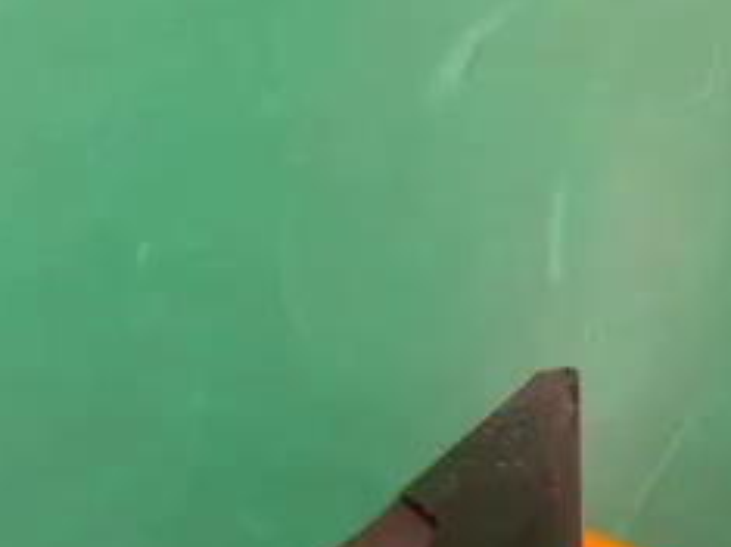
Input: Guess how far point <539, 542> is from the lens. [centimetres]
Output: about 7.2 centimetres
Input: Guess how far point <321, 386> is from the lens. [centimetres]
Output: about 27.8 centimetres
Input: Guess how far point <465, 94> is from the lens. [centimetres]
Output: about 28.7 centimetres
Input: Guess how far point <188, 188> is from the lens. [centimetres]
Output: about 28.3 centimetres
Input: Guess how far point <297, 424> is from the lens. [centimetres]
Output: about 27.7 centimetres
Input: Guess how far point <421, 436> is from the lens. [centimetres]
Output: about 27.7 centimetres
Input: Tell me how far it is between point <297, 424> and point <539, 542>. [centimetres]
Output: about 20.8 centimetres
